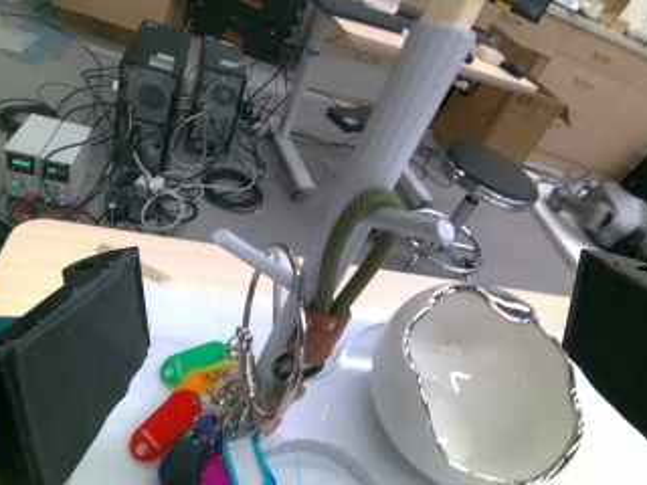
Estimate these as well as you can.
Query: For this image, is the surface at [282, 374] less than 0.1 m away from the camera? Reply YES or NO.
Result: NO
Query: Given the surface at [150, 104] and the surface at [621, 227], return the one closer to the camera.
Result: the surface at [150, 104]
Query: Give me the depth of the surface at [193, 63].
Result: 1.84 m
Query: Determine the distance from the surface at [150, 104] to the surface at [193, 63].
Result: 0.63 m
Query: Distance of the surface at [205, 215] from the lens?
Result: 1.40 m
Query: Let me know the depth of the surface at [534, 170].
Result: 2.68 m
